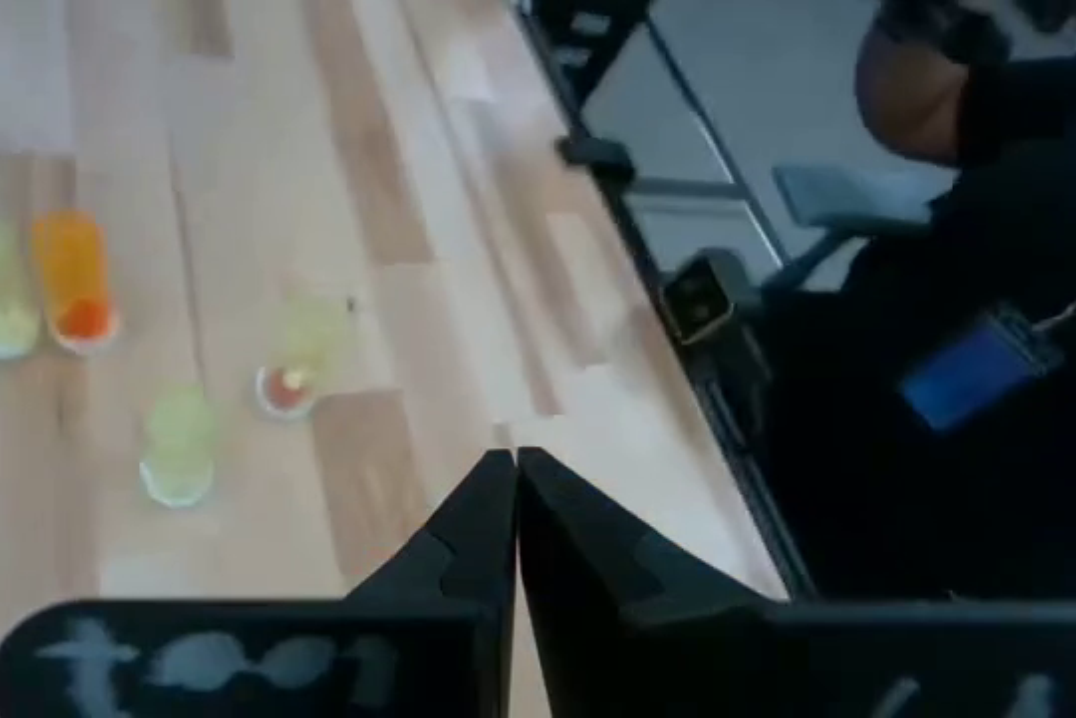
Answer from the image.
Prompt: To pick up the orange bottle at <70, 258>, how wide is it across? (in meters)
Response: 0.024

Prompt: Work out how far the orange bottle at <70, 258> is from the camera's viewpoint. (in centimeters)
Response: 22.6

